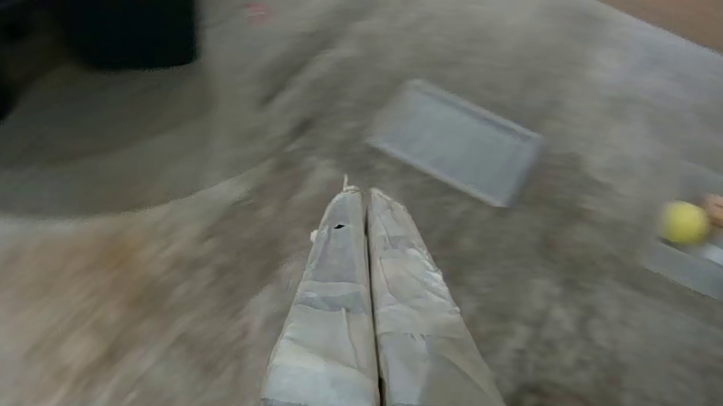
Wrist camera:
The distance between the camera and the surface at [198, 307] comes out to 70.1 centimeters.
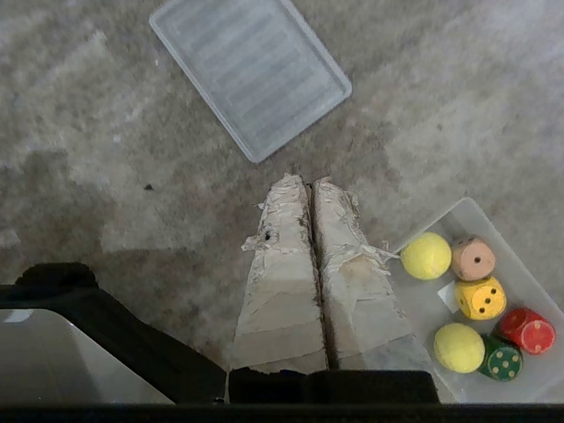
The distance between the camera and the surface at [533, 285] comes out to 47.6 centimeters.
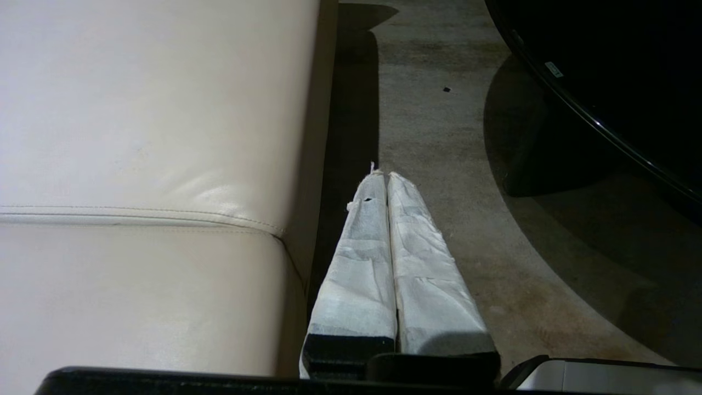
The distance between the camera and the surface at [657, 312] comes out to 68.1 centimeters.
